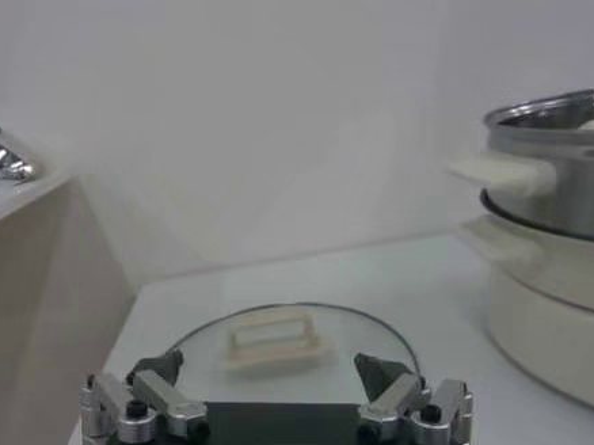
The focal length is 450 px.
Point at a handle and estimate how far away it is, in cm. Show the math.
Position in the image: (518, 175)
Edge pixels: (453, 164), (555, 182)
Apparent size = √((555 − 453)² + (182 − 164)²) = 104 px
Real size ≈ 7.7 cm
Depth = focal length × real size ÷ apparent size = 450 × 7.7 ÷ 104 = 33.3 cm
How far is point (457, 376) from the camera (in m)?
0.414
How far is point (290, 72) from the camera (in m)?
0.645
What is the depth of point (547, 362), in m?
0.368
